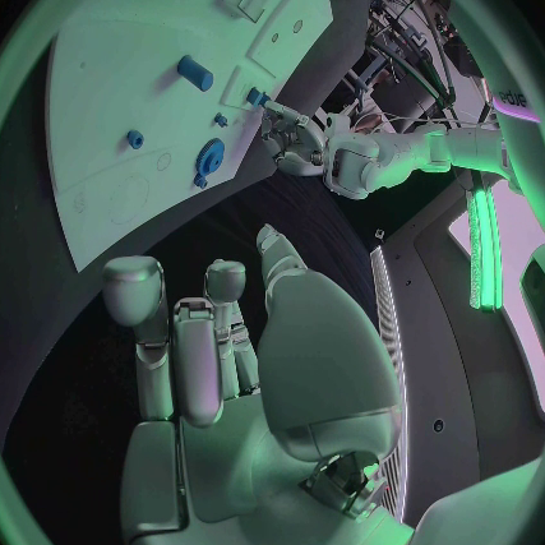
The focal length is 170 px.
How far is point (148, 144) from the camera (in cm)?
13.5
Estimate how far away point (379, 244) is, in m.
2.514
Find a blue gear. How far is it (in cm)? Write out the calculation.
Location: (211, 156)
Opposite edges: (196, 185), (219, 139)
Apparent size = √((219 - 196)² + (185 - 139)²) = 51 px
Physical size ≈ 7.9 cm
Depth = focal length · physical size / apparent size = 170 · 7.9 / 51 = 26.3 cm
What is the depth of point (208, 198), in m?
0.405
